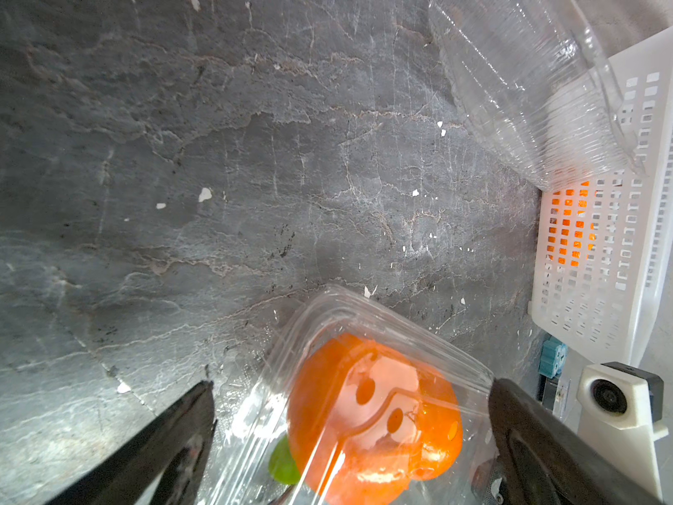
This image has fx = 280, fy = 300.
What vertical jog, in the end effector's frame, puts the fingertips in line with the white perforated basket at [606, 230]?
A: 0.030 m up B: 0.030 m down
B

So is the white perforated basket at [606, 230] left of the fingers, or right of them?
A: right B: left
A

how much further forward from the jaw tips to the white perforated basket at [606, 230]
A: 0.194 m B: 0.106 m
A

